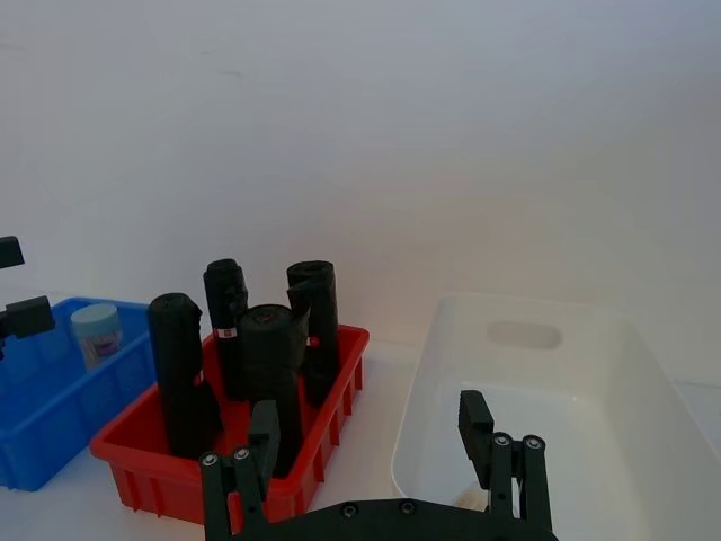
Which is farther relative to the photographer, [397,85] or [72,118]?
[72,118]

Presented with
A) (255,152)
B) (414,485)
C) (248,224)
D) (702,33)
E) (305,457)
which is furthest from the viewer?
(248,224)

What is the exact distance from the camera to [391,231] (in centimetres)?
56.2

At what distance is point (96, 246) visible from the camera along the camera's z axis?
71.0 centimetres

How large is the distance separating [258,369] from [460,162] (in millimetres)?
323

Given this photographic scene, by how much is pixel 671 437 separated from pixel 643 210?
0.250 metres

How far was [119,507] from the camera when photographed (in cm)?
37.9

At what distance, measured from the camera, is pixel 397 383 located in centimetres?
53.4

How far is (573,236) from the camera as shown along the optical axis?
1.648 ft

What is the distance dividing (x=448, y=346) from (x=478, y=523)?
0.406 metres

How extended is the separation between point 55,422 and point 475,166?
49.4 centimetres

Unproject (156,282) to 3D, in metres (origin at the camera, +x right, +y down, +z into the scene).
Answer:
(-0.322, 0.018, 0.703)

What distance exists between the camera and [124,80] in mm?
586

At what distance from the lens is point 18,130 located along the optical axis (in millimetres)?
663

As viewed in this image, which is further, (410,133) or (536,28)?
(410,133)

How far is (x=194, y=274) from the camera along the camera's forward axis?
2.218ft

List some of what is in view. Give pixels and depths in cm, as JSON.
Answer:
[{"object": "tub", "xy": [96, 331], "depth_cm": 51.5}, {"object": "blue box", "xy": [46, 389], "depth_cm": 52.7}]

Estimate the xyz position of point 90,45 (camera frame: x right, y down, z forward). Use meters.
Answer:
(-0.354, -0.298, 0.581)
